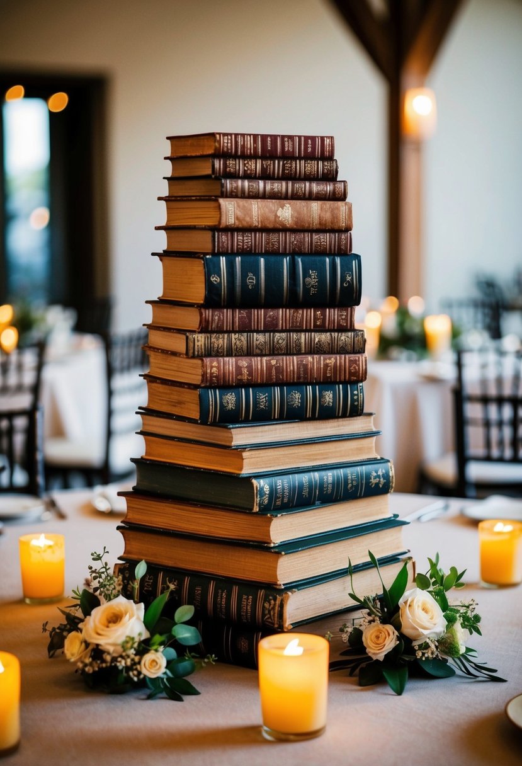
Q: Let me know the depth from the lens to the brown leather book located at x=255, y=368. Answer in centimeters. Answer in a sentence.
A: Along the camera's viewing axis, the brown leather book located at x=255, y=368 is 151.1 cm out.
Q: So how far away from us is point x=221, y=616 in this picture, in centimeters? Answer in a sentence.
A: Measured from the camera, point x=221, y=616 is 147.6 cm away.
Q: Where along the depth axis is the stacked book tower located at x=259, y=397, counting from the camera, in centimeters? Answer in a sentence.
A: Seen from the camera, the stacked book tower located at x=259, y=397 lies at a depth of 151.2 cm.
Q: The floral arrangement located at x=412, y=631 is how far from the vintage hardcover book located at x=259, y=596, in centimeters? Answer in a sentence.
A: The estimated distance from the floral arrangement located at x=412, y=631 to the vintage hardcover book located at x=259, y=596 is 15.2 cm.
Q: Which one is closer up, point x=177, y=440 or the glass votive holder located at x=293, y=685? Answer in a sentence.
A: From the camera's viewpoint, the closer of point x=177, y=440 and the glass votive holder located at x=293, y=685 is the glass votive holder located at x=293, y=685.
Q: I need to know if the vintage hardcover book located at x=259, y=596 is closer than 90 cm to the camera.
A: No
